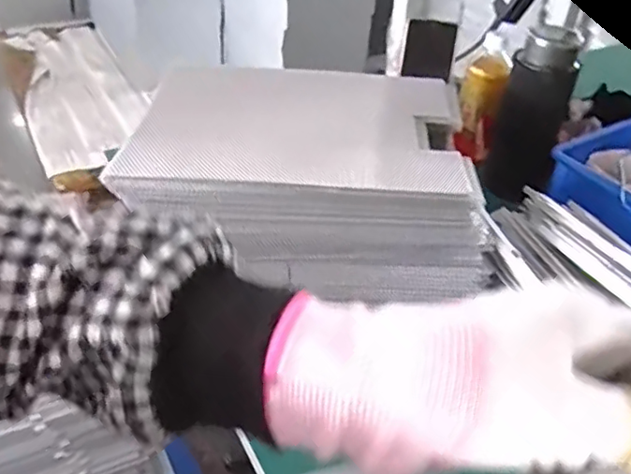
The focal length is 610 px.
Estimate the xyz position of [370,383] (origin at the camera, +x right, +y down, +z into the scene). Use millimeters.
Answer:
(17, 45, 187)

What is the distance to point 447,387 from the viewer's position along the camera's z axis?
0.185 metres

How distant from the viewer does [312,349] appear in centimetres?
19.4

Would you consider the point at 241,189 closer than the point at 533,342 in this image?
No

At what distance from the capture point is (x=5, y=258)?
0.214 metres

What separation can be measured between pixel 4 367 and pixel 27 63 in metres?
2.532

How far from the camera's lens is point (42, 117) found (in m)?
2.053

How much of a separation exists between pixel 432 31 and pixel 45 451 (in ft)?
2.248

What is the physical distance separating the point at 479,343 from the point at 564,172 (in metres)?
0.626

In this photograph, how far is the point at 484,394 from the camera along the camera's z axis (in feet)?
0.610

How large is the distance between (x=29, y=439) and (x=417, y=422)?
1.833ft

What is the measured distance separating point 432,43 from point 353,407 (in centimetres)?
70.6

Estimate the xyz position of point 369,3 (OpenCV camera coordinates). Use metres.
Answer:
(0.163, -0.706, 1.833)

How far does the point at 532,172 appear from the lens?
31.24 inches

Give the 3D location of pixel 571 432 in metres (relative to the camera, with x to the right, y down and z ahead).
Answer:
(0.080, 0.061, 0.189)

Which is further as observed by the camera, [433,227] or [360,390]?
[433,227]

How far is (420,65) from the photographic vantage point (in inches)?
32.25

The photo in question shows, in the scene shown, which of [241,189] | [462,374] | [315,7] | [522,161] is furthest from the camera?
[315,7]

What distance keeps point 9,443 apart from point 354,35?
1581mm

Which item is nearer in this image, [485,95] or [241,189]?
[241,189]

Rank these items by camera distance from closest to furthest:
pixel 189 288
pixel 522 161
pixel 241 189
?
pixel 189 288 → pixel 241 189 → pixel 522 161

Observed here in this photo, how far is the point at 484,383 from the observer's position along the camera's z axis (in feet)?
0.612

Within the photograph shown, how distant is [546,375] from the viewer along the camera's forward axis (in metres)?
0.192
